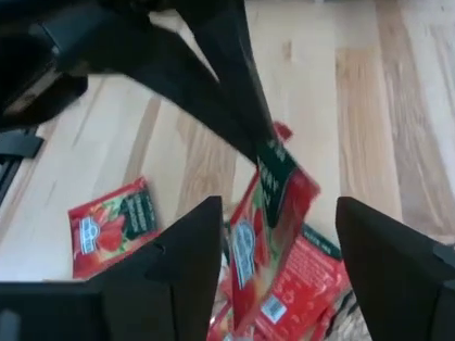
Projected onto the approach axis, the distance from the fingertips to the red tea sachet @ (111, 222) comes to 160 millimetres.
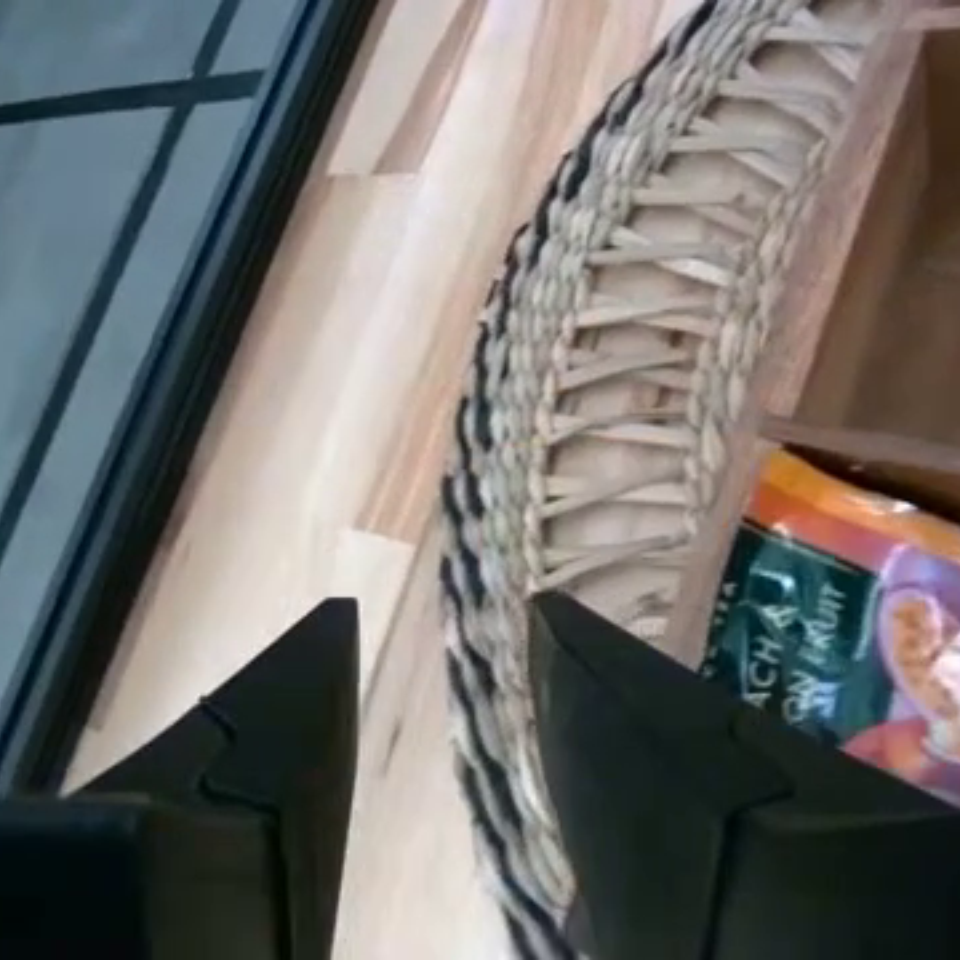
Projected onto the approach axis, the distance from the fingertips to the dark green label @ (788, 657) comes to 17 millimetres.
